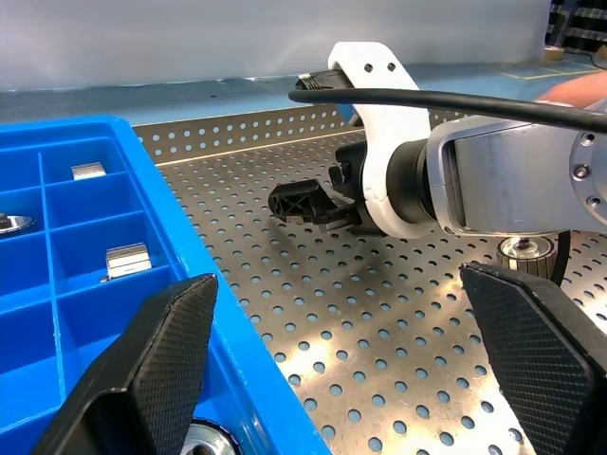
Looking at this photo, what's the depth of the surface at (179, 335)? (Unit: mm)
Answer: Around 78 millimeters.
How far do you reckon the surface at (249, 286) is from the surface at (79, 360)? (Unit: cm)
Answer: That's roughly 10.4 centimeters.
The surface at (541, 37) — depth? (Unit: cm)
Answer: 99.6 centimeters or so.
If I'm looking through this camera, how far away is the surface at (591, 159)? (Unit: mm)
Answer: Roughly 134 millimeters.
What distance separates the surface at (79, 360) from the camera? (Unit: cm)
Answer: I'd say 17.5 centimeters.
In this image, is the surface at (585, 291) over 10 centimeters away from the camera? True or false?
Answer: true
